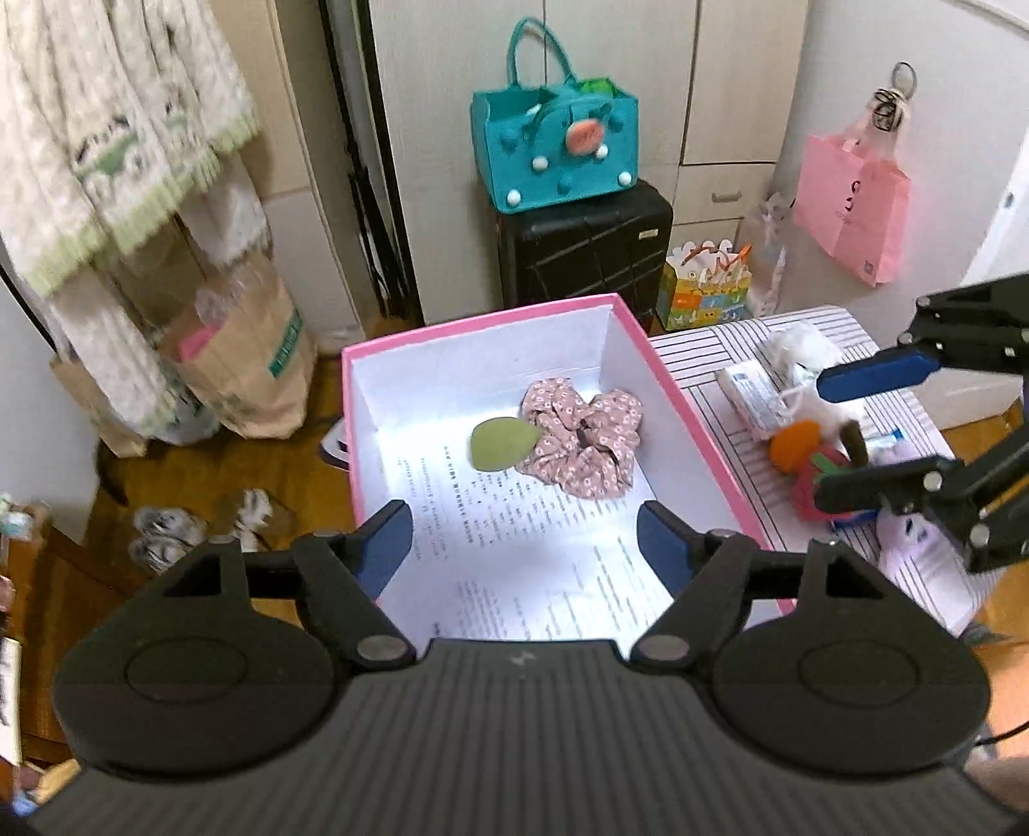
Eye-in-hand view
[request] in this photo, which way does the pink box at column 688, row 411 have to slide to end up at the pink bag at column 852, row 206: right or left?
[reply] right
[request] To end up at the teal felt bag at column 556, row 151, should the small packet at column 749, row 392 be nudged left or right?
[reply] left
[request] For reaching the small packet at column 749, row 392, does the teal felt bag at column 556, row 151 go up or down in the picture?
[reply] down
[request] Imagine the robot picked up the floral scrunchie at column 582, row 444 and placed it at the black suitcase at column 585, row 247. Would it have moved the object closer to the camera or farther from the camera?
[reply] farther
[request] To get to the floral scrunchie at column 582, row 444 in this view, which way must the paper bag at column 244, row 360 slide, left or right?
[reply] right
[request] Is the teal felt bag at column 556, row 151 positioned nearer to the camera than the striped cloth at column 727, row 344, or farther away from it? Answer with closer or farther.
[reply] farther
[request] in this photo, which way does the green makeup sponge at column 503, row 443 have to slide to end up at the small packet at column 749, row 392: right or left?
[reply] right
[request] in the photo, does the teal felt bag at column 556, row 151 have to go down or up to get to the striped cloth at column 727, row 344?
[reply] down
